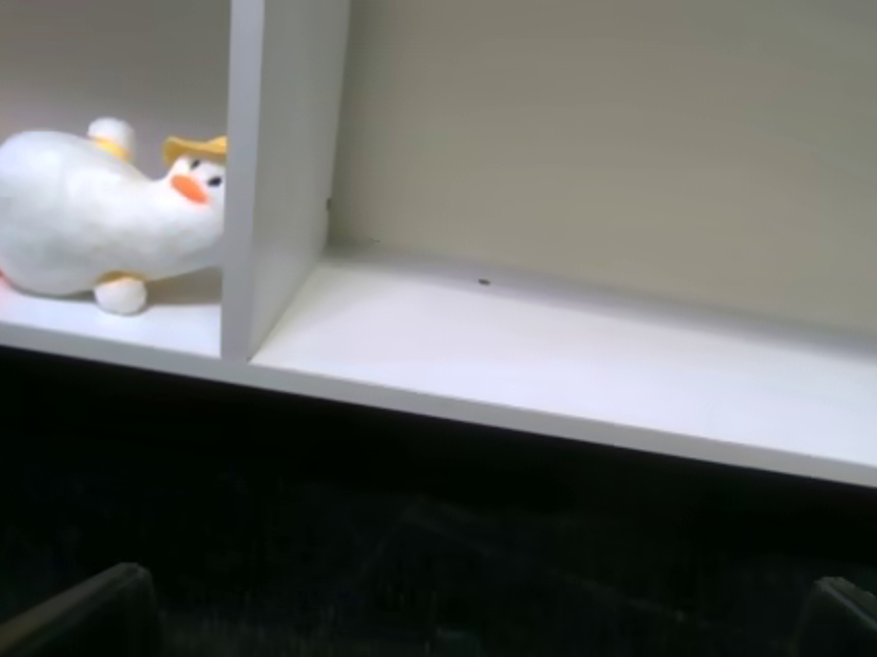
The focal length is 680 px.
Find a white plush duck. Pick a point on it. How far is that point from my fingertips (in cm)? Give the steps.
Where the fingertips would meet: pixel (481, 582), depth: about 9.9 cm
White plush duck: pixel (83, 226), depth: about 29.7 cm
Forward = object depth - fingertip depth = 29.7 - 9.9 = 19.8 cm
Right of the fingertips: about -17.6 cm
Down from the fingertips: about -9.7 cm
Straight-line distance = sqrt(forward^2 + right^2 + down^2) = sqrt(19.8^2 + (-17.6)^2 + (-9.7)^2) = 28.2 cm
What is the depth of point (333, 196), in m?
0.443
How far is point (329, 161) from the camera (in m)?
0.419
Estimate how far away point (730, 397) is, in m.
0.372
